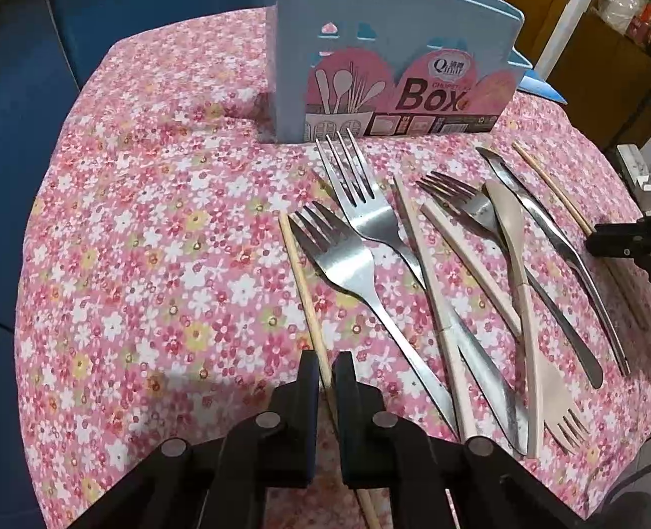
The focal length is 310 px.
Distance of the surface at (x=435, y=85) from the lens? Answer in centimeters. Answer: 16.0
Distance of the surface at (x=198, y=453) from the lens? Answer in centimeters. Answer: 6.1
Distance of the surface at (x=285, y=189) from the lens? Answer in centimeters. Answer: 16.2
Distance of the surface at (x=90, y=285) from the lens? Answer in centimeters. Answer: 12.8
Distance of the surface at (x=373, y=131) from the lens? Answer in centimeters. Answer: 19.1
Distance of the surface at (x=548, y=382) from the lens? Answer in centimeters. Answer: 12.1
